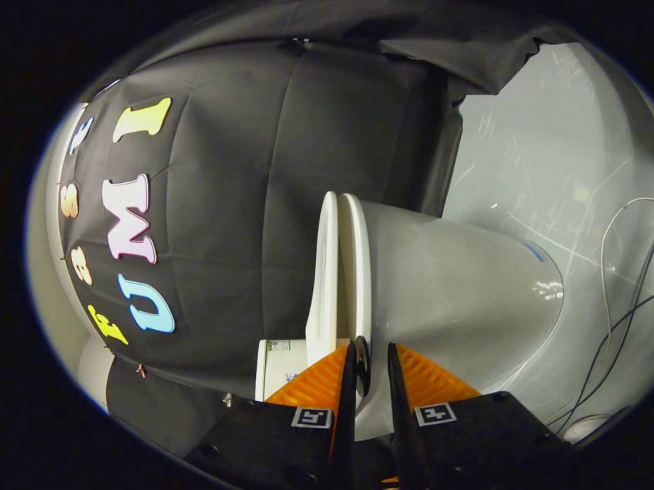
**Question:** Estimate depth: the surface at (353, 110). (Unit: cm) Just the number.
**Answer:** 59.1

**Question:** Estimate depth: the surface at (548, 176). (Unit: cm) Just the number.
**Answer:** 28.4

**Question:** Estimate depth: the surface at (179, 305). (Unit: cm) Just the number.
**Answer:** 78.7

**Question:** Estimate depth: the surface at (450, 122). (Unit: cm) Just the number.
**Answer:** 60.8

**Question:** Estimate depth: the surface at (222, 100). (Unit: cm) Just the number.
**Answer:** 53.8

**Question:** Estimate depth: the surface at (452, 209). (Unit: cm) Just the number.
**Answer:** 64.9

